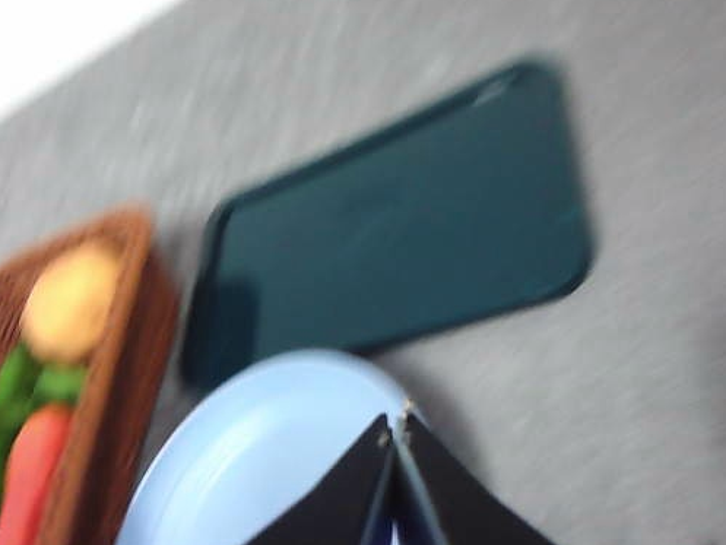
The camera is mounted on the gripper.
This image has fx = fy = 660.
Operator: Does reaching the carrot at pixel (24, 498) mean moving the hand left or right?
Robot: It's left for the carrot at pixel (24, 498).
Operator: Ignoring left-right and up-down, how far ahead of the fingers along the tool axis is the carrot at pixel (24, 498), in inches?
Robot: That'd be 8.2 in.
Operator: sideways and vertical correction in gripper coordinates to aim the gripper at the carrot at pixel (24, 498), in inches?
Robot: Go 8.4 in left and 6.7 in down.
